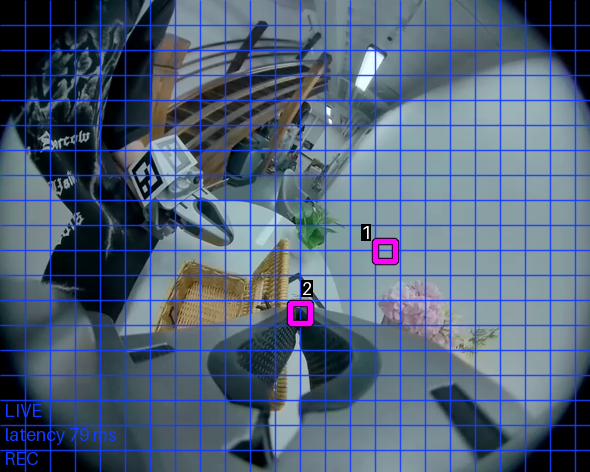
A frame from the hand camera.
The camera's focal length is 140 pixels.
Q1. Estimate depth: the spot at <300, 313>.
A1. 0.084 metres

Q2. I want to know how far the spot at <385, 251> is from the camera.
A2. 0.464 metres

